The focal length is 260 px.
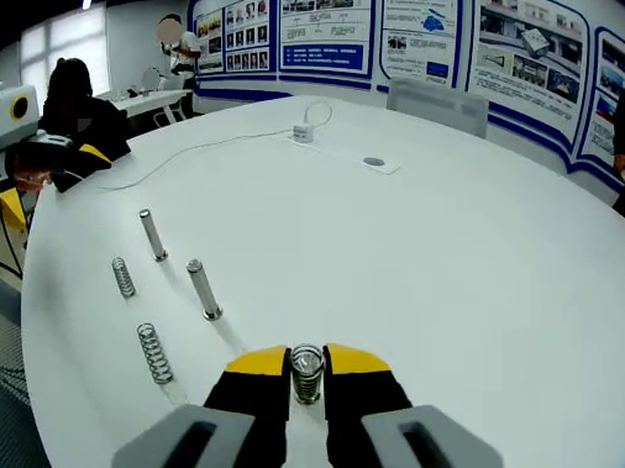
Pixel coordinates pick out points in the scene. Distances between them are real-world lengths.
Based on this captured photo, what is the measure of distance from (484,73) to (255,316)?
2088 millimetres

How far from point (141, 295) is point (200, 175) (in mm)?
255

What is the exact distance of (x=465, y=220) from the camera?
318mm

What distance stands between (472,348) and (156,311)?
27.0cm

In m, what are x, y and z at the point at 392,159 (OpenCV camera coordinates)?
(0.155, -0.143, 0.475)

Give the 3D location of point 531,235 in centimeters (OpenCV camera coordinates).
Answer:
(33.7, 0.6, 29.6)

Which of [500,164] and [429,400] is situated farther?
[500,164]

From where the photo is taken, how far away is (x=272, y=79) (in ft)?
8.758

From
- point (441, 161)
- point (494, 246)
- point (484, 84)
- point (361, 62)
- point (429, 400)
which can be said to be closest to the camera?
point (429, 400)

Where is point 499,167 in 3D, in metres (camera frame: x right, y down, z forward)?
(0.471, -0.162, 0.516)

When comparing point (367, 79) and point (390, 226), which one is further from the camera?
point (367, 79)

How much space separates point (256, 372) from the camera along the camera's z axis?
0.079 m

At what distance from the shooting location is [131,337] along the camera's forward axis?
0.167 m

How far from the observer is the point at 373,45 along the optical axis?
1.743 metres

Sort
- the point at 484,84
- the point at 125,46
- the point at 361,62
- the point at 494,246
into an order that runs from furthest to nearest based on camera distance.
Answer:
the point at 125,46 > the point at 361,62 > the point at 484,84 > the point at 494,246

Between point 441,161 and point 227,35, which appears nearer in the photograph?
point 441,161

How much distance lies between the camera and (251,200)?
1.119 ft

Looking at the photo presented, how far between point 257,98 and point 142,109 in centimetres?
172.6

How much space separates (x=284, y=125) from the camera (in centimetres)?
65.4

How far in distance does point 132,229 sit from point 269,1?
10.357ft

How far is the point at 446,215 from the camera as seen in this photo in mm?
327

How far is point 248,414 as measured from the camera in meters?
0.058

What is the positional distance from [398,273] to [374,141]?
0.416m
